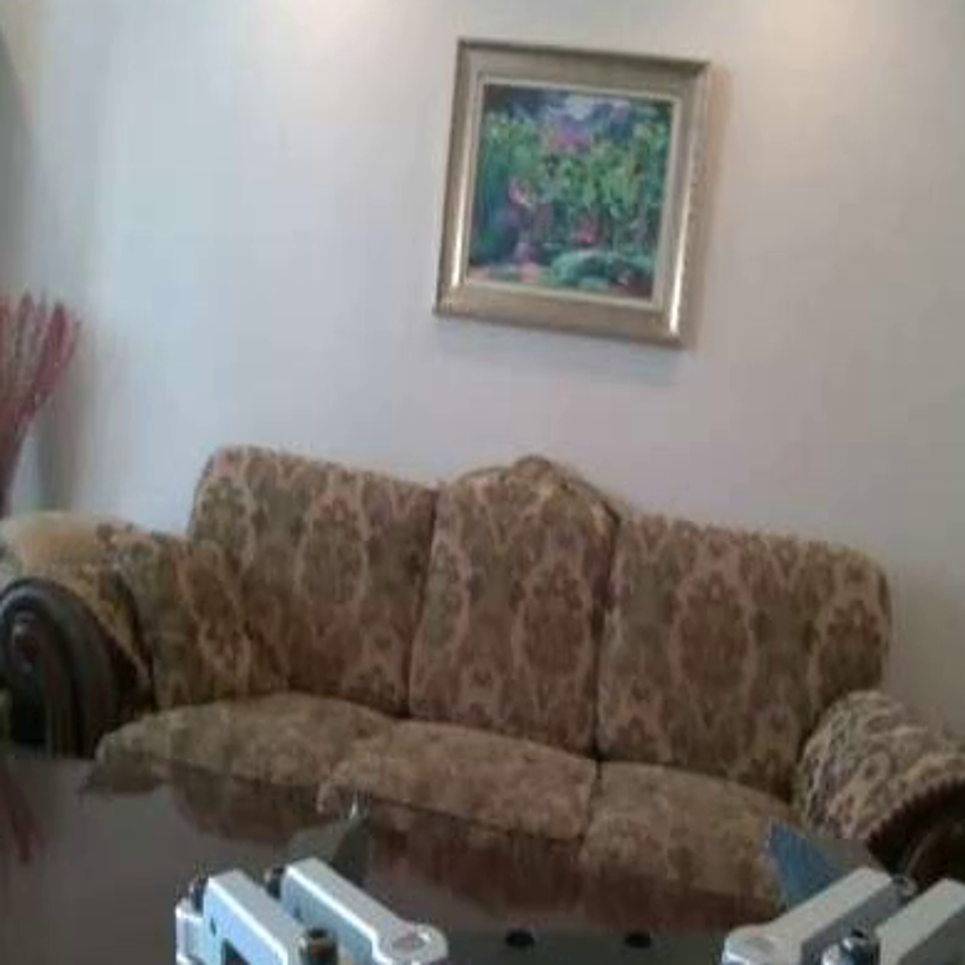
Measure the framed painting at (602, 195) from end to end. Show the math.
True span ≈ 78.3 cm
Edges: (448, 180), (695, 204)
Span in the image = √((695 − 448)² + (204 − 180)²) = 248 px
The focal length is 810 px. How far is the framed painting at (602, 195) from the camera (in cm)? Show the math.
Depth = focal length × true span ÷ span in the image = 810 × 78.3 ÷ 248 = 255.7 cm
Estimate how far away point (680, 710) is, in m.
2.160
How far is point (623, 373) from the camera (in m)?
2.550
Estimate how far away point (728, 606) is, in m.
2.180
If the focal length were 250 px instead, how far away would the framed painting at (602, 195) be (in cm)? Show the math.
Depth = focal length × true span ÷ span in the image = 250 × 78.3 ÷ 248 = 78.9 cm
